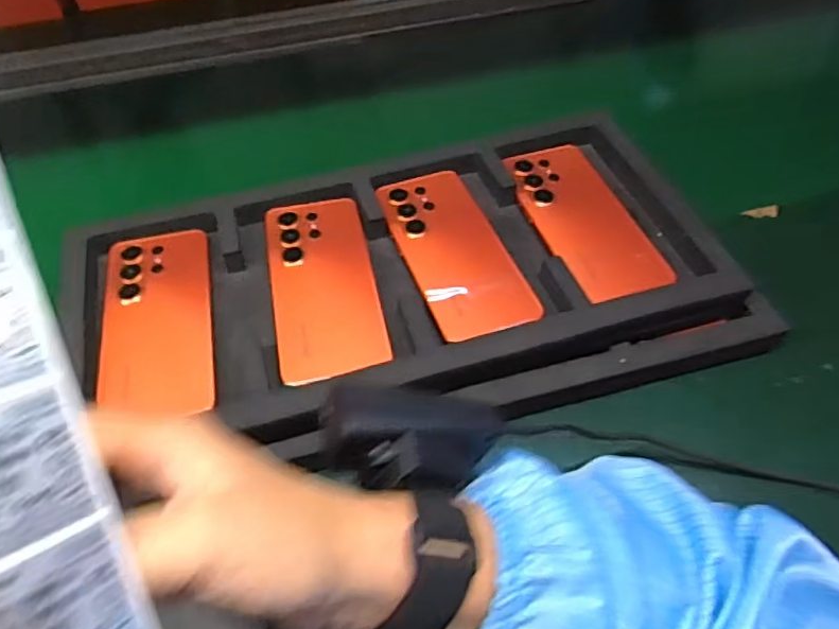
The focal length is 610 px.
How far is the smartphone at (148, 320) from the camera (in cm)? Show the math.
Edges: (156, 234), (155, 412)
Actual size parallel to the image plane: about 13.1 cm
Apparent size = sqrt((156 - 155)^2 + (412 - 234)^2) = 178 px
Distance = focal length * actual size / apparent size = 610 * 13.1 / 178 = 44.9 cm
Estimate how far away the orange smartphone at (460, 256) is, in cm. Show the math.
Edges: (420, 175), (498, 331)
Actual size parallel to the image plane: about 13.9 cm
Apparent size = sqrt((498 - 420)^2 + (331 - 175)^2) = 174 px
Distance = focal length * actual size / apparent size = 610 * 13.9 / 174 = 48.7 cm
